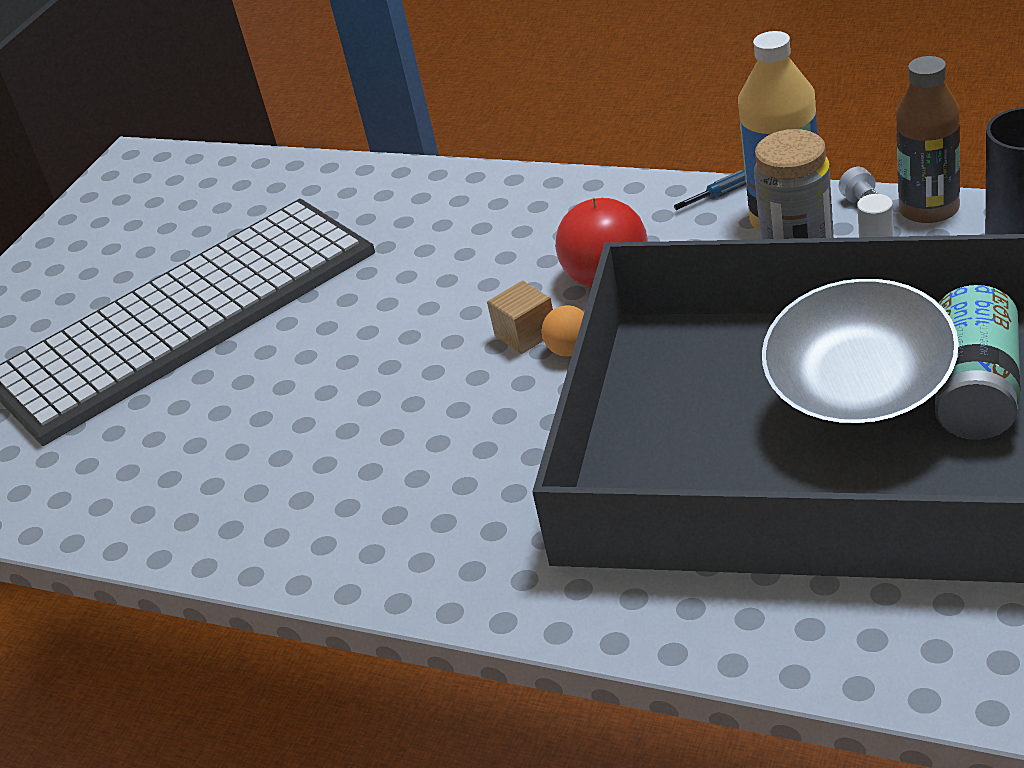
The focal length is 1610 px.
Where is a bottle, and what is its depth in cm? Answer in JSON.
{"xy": [928, 144], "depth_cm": 136.2}
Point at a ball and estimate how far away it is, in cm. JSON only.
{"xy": [562, 329], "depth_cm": 132.8}
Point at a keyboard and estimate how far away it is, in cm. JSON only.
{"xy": [175, 318], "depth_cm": 147.5}
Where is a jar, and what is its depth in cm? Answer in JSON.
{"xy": [793, 186], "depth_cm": 130.7}
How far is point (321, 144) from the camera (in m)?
3.23
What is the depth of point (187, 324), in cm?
146.3
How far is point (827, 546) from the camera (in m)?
1.10
